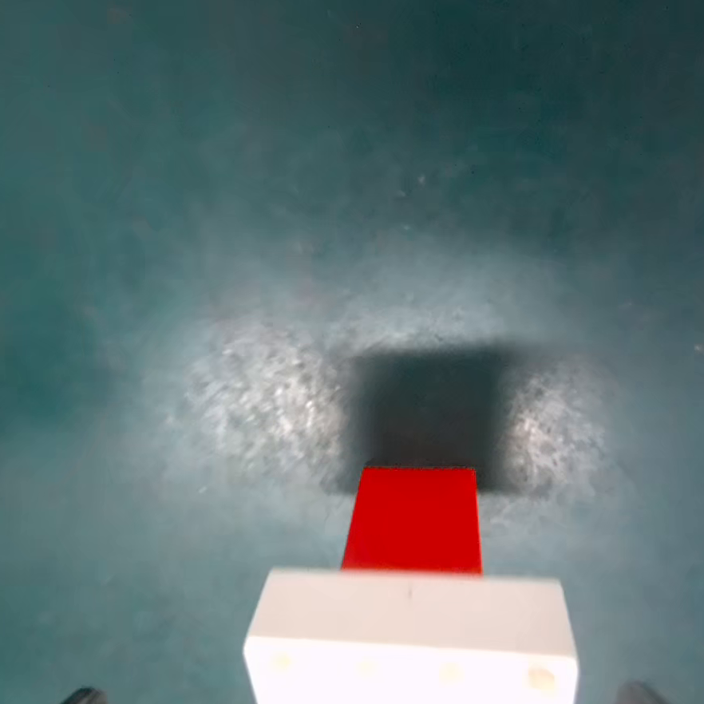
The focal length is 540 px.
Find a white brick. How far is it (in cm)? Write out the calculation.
Location: (408, 668)
Edges: (248, 669), (577, 684)
Apparent size = sqrt((577 - 248)^2 + (684 - 669)^2) = 329 px
Physical size ≈ 6.5 cm
Distance = focal length * physical size / apparent size = 540 * 6.5 / 329 = 10.7 cm
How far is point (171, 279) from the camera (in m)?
0.14
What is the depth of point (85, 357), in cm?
15.4
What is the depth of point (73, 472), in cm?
17.5
